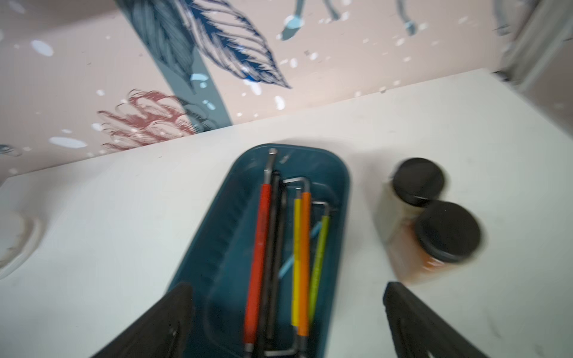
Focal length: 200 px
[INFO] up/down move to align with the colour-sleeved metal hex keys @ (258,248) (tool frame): 96 millimetres down
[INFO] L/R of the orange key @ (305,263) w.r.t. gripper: Right
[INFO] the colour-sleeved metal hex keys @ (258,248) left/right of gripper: Left
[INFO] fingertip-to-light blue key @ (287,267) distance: 168 millimetres
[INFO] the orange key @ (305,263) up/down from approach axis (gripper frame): 104 millimetres down
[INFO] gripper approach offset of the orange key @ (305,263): 110 millimetres
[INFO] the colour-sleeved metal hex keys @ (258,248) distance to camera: 248 millimetres
